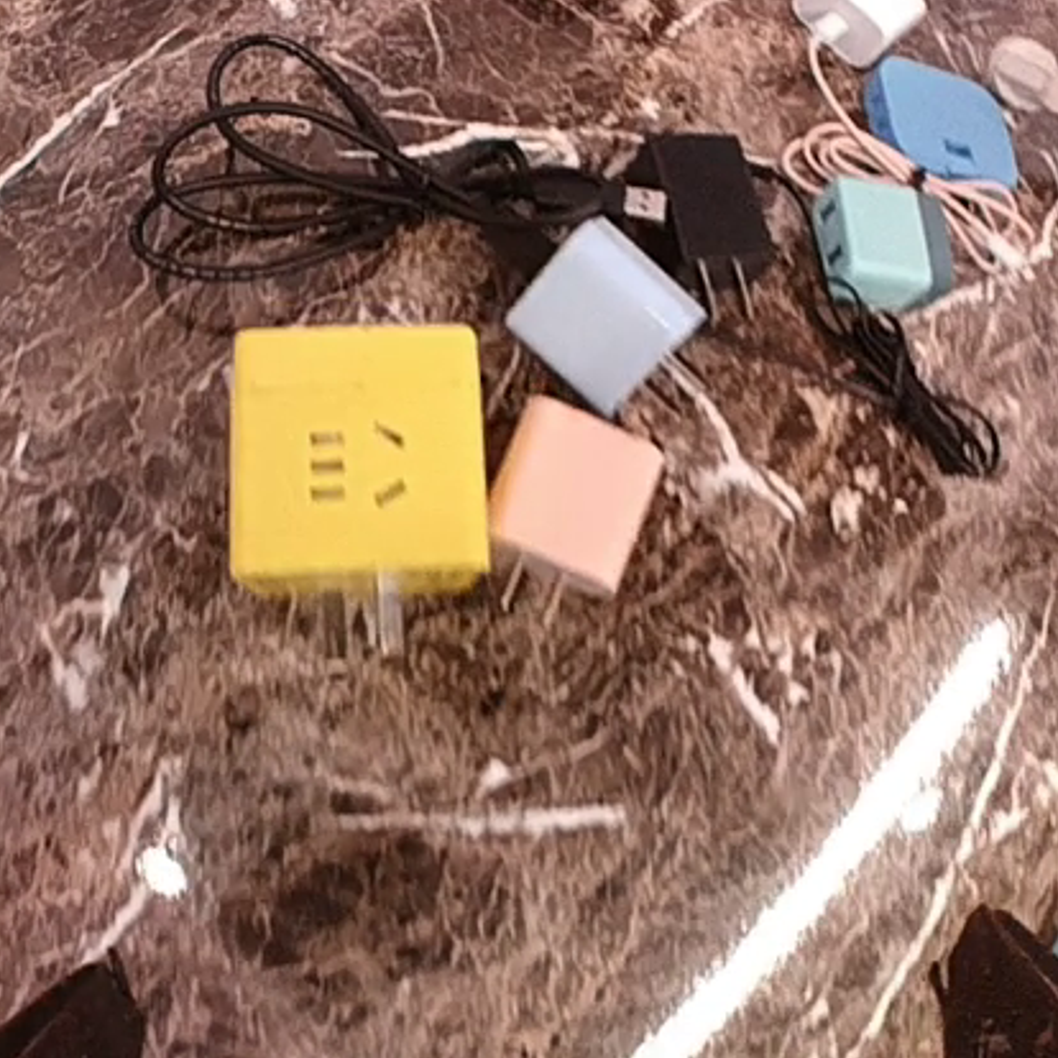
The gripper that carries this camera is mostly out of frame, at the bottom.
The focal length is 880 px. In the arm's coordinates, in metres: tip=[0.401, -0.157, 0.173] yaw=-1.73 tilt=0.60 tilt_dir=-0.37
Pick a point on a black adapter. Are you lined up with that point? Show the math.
Black adapter: at (711, 190)
Where the gripper would land if it went straight down: (421, 833)
Error right in the picture ≈ 0.090 m
Error up in the picture ≈ 0.195 m
Picture right, in the arm's axes = (cos(yaw), sin(yaw)) = (cos(-1.73), sin(-1.73)) = (-0.159, -0.987)
Picture up, in the arm's axes = (-sin(yaw), cos(yaw)) = (0.987, -0.159)
Move = error right × picture right + error up × picture up = 0.090 × (-0.159, -0.987) + 0.195 × (0.987, -0.159) = (0.178, -0.120) m
Goal = tip + move = (0.401, -0.157) + (0.178, -0.120) = (0.579, -0.277) m
Distance to move = √(0.178² + (-0.120)²) = 0.215 m
Lined up (within 0.02 m)? 0.215 ≥ 0.02, so no
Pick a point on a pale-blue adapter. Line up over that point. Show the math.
Pale-blue adapter: at (604, 315)
Where the gripper would land if it went straight down: (421, 833)
Error right in the picture ≈ 0.049 m
Error up in the picture ≈ 0.143 m
Picture right, in the arm's axes = (cos(yaw), sin(yaw)) = (cos(-1.73), sin(-1.73)) = (-0.159, -0.987)
Picture up, in the arm's axes = (-sin(yaw), cos(yaw)) = (0.987, -0.159)
Move = error right × picture right + error up × picture up = 0.049 × (-0.159, -0.987) + 0.143 × (0.987, -0.159) = (0.133, -0.071) m
Goal = tip + move = (0.401, -0.157) + (0.133, -0.071) = (0.534, -0.228) m
Distance to move = √(0.133² + (-0.071)²) = 0.151 m
Already lined up (within 0.02 m)? 0.151 ≥ 0.02, so no
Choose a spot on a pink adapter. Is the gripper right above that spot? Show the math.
Pink adapter: at (576, 491)
Where the gripper would land if it went straight down: (421, 833)
Error right in the picture ≈ 0.041 m
Error up in the picture ≈ 0.094 m
Picture right, in the arm's axes = (cos(yaw), sin(yaw)) = (cos(-1.73), sin(-1.73)) = (-0.159, -0.987)
Picture up, in the arm's axes = (-sin(yaw), cos(yaw)) = (0.987, -0.159)
Move = error right × picture right + error up × picture up = 0.041 × (-0.159, -0.987) + 0.094 × (0.987, -0.159) = (0.086, -0.055) m
Goal = tip + move = (0.401, -0.157) + (0.086, -0.055) = (0.487, -0.212) m
Distance to move = √(0.086² + (-0.055)²) = 0.102 m
Lined up (within 0.02 m)? 0.102 ≥ 0.02, so no
